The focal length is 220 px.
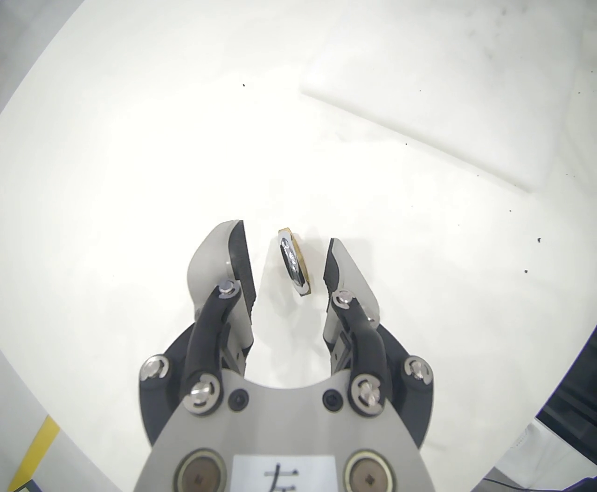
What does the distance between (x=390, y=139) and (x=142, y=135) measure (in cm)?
21.2

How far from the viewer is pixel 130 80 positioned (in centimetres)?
19.6

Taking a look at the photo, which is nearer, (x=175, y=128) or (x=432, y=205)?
(x=432, y=205)

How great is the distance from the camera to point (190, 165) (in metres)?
0.187

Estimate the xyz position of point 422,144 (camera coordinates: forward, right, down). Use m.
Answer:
(0.169, 0.103, -0.079)

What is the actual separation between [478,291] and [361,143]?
145 millimetres

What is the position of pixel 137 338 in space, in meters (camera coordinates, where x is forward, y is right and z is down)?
(0.187, -0.132, 0.080)

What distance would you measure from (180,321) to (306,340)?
10.6 centimetres

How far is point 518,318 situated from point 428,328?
7.2 centimetres

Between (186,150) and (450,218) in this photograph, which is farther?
(186,150)

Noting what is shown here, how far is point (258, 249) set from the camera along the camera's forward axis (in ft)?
0.588

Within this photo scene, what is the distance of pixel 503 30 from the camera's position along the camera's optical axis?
0.162 meters

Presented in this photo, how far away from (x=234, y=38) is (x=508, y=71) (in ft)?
0.764

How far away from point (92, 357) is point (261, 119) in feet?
0.849

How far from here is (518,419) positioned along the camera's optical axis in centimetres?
15.8

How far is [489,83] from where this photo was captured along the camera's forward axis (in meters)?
0.163

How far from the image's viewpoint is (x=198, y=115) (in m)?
0.188

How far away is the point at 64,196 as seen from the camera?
0.198m

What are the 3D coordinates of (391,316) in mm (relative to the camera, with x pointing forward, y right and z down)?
(169, 77, 54)

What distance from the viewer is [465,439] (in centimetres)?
16.1

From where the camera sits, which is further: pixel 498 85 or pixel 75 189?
pixel 75 189
